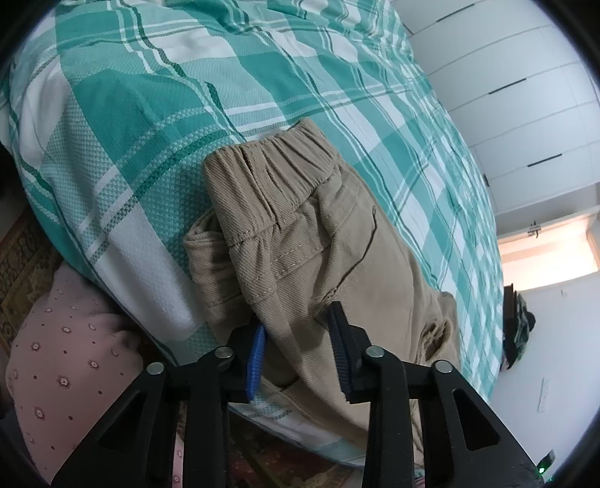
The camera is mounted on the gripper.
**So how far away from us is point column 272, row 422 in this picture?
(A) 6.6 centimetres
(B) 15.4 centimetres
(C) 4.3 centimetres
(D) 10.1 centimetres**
(B) 15.4 centimetres

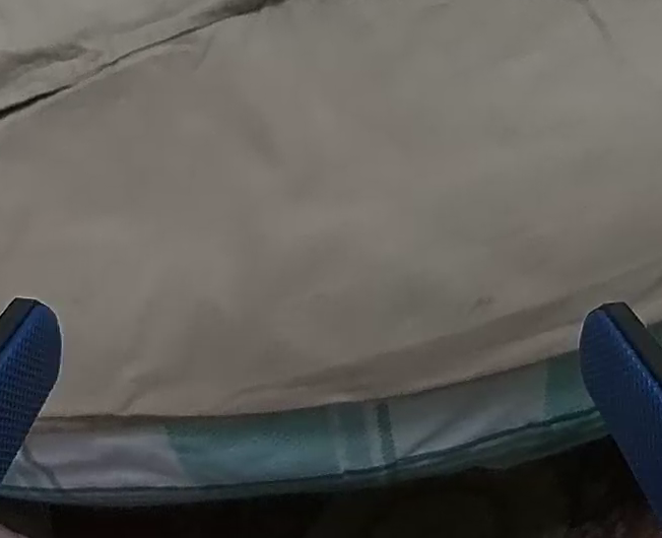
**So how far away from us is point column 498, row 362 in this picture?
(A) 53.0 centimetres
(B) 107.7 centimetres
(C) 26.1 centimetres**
(C) 26.1 centimetres

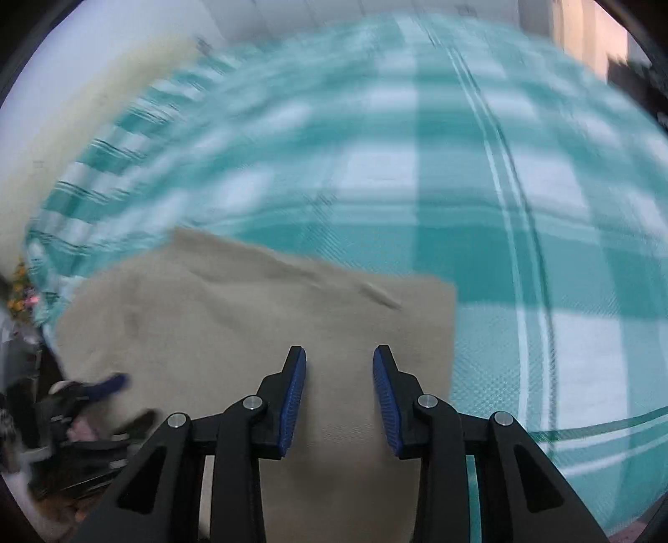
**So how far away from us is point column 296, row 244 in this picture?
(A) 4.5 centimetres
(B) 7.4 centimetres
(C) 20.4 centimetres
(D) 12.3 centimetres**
(C) 20.4 centimetres

